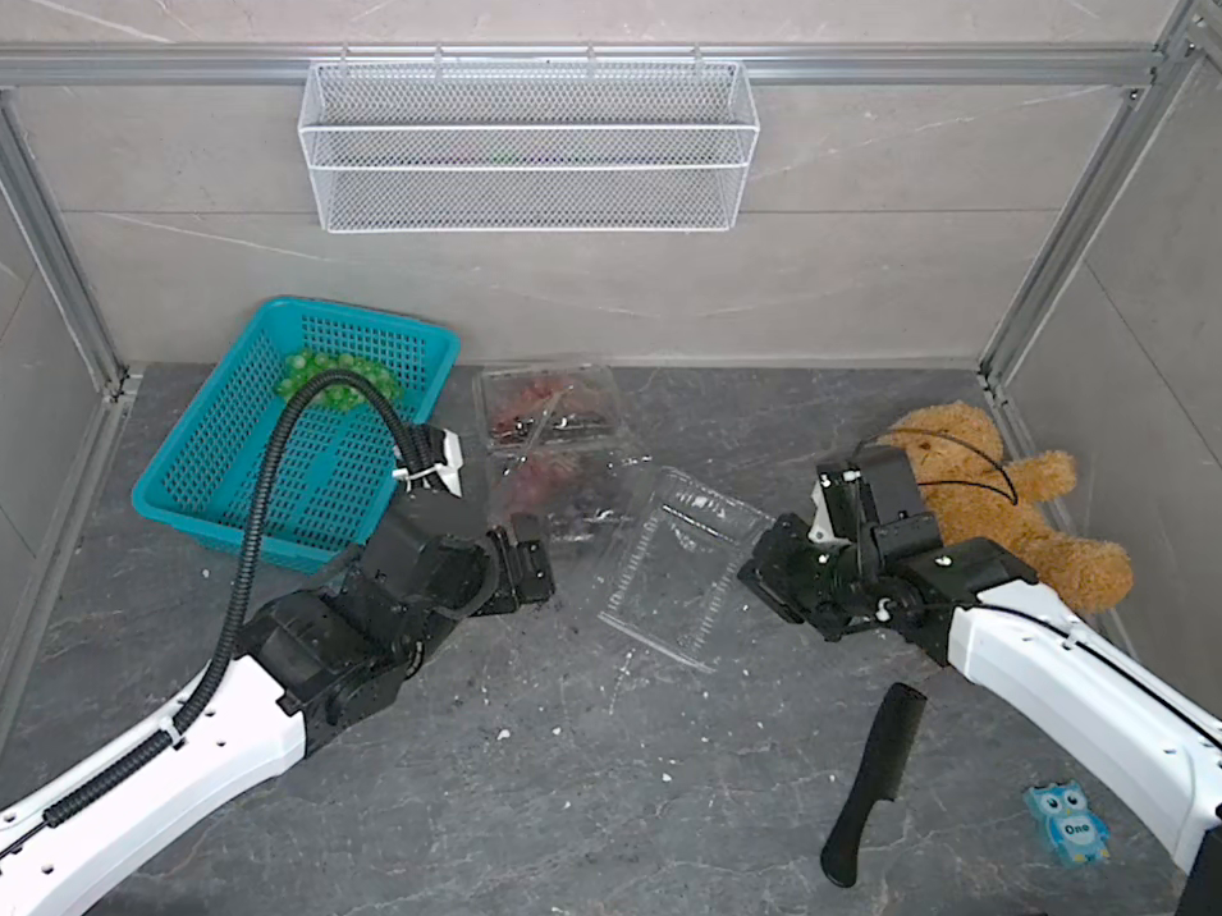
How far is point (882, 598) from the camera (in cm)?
62.8
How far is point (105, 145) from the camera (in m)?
1.017
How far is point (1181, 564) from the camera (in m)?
0.974
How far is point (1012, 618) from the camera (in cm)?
56.3
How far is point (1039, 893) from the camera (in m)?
0.832
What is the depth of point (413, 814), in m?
0.868
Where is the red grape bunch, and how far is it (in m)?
(557, 413), 1.084 m
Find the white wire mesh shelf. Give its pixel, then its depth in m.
(589, 122), 0.938 m
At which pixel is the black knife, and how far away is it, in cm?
(838, 859), 84.0 cm
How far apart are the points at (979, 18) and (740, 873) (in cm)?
85.1
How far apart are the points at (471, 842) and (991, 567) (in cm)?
51.3
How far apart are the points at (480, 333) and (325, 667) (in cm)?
77.8
